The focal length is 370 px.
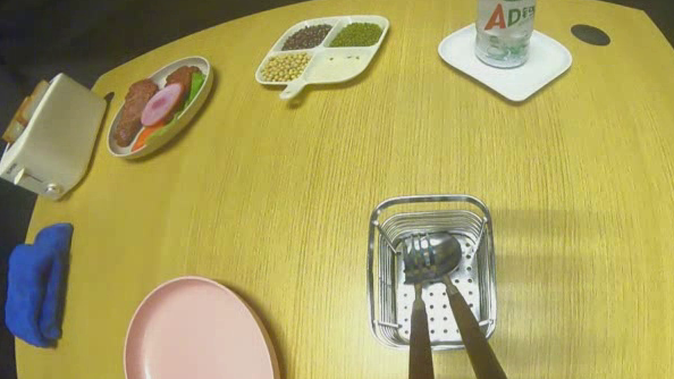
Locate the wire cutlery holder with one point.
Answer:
[432, 271]

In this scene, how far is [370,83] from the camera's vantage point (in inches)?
17.40

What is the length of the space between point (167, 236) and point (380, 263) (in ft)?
0.994

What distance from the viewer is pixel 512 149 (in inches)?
13.38

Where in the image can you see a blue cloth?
(38, 283)

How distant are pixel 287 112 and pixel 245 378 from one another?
0.344 meters

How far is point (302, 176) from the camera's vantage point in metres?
0.400

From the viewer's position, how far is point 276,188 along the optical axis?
0.404 metres

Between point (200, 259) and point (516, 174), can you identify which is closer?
point (516, 174)

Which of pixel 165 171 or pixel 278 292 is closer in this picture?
pixel 278 292

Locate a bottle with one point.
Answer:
[506,1]

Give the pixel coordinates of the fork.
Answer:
[421,364]

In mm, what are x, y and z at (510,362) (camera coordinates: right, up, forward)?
(137, -155, 242)

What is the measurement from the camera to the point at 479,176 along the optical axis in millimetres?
335

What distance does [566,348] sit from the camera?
0.760 feet

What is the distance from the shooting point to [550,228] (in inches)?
11.34

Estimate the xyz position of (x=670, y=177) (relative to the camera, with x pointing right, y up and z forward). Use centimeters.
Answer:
(32.8, 4.4, 27.2)

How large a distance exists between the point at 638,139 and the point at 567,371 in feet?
0.953

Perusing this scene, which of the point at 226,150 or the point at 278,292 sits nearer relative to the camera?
the point at 278,292

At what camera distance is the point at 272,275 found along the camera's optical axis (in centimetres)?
35.4

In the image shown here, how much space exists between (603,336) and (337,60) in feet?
1.504

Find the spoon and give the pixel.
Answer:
[481,364]

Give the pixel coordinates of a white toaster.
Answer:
[52,135]
